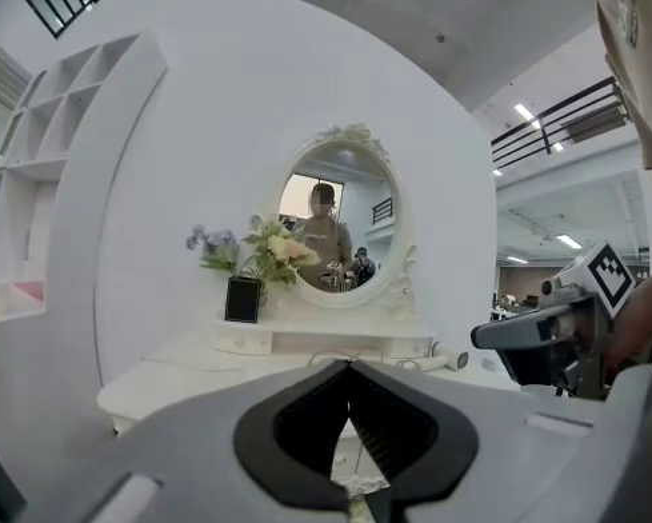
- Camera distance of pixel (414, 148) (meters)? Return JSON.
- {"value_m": 0.817}
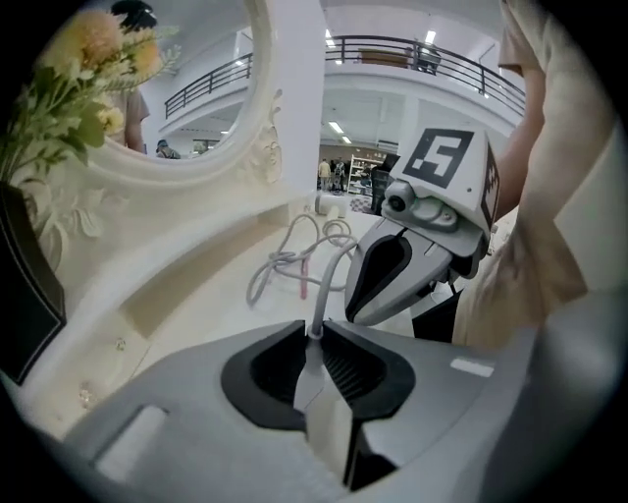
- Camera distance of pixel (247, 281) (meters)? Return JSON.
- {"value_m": 0.226}
